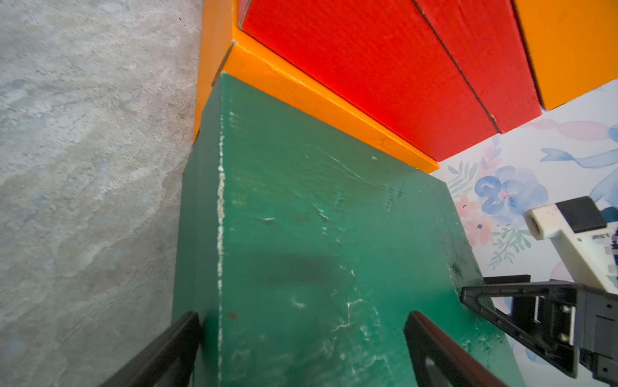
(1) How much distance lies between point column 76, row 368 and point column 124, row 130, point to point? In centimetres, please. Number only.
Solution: 16.3
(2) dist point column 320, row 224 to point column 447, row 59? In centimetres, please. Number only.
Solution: 17.0
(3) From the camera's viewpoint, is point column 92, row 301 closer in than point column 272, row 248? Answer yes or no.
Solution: no
